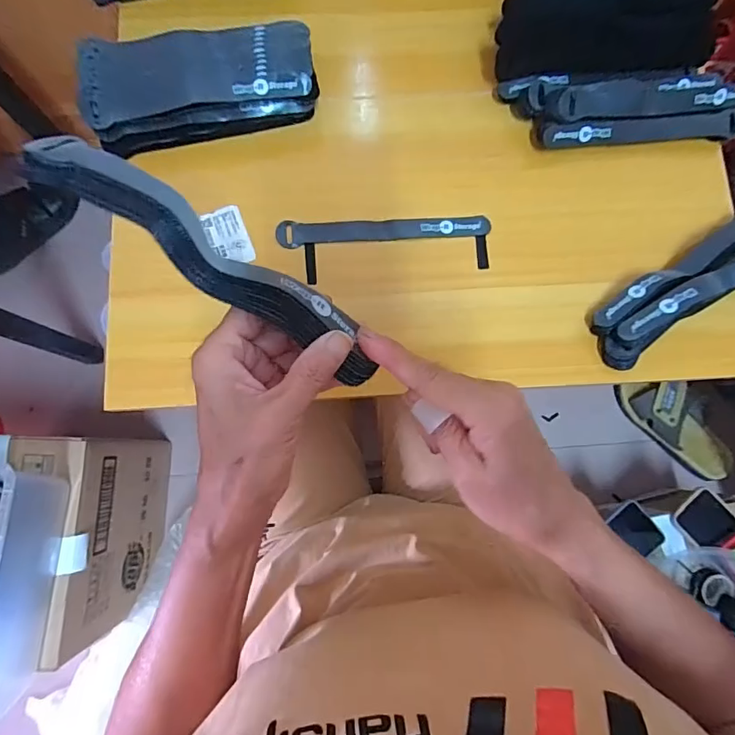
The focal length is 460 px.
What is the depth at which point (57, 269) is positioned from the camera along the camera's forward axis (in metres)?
1.005

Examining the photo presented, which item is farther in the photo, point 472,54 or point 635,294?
point 472,54

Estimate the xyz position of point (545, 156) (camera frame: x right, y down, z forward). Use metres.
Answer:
(0.180, -0.214, 0.470)

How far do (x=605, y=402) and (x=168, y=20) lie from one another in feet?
3.003

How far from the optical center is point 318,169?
45.2cm

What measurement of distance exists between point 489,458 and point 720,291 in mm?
311

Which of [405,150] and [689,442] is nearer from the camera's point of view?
[405,150]

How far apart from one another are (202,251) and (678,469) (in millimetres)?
986

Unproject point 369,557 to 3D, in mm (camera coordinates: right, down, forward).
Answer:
(1, 155, 378)

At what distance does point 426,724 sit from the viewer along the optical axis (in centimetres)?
19.3

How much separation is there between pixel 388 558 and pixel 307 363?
22.1 cm

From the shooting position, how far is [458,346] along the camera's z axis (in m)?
0.428

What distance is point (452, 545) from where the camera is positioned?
1.221 ft

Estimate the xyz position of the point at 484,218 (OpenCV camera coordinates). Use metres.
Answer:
(0.112, -0.142, 0.442)

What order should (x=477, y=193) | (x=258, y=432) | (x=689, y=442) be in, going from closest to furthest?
(x=258, y=432)
(x=477, y=193)
(x=689, y=442)

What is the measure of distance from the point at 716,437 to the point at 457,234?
2.530 feet

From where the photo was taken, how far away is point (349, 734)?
0.635 ft

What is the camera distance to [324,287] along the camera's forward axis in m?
0.430

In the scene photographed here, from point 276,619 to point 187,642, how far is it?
0.118 meters

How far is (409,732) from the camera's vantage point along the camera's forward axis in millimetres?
191

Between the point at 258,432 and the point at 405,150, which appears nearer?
the point at 258,432

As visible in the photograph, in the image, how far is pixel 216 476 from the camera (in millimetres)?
219

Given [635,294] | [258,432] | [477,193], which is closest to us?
[258,432]
